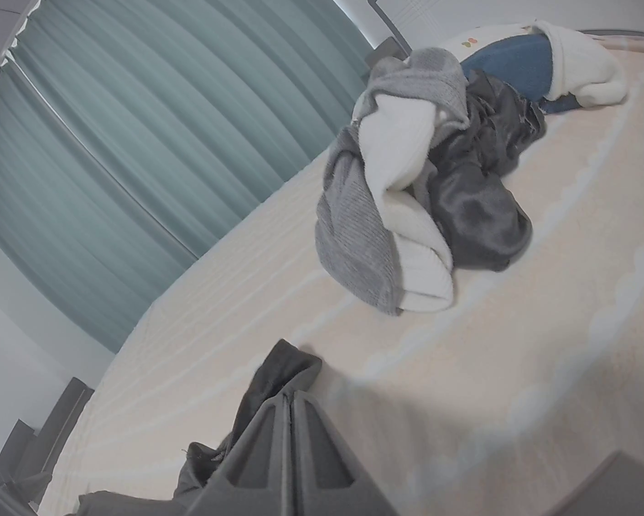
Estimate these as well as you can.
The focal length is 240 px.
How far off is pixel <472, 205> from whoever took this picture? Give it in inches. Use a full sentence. From the lens, pixel <472, 205> is about 5.7 in away.
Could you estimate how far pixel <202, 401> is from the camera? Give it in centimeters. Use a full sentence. Pixel <202, 401> is at a depth of 22.4 cm.
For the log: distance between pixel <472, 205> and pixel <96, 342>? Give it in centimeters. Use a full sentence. The distance from pixel <472, 205> to pixel <96, 342> is 287.2 cm.
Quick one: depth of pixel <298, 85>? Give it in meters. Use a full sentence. Pixel <298, 85> appears at a camera distance of 1.199 m.
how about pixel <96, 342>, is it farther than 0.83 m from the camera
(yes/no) Yes.
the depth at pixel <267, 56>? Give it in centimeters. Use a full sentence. From the viewpoint of this photo, pixel <267, 56> is 108.2 cm away.
